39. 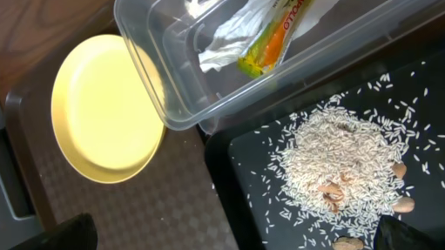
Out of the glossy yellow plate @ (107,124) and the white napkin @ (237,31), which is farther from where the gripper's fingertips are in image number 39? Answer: the glossy yellow plate
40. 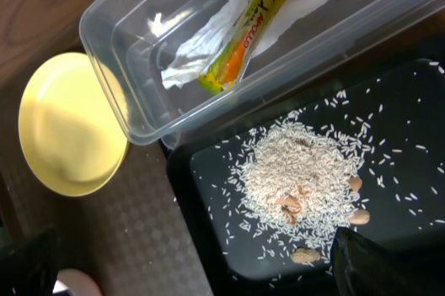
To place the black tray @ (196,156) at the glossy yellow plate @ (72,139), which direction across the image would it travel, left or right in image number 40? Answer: left
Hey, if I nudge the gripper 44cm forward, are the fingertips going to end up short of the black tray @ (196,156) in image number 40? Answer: no
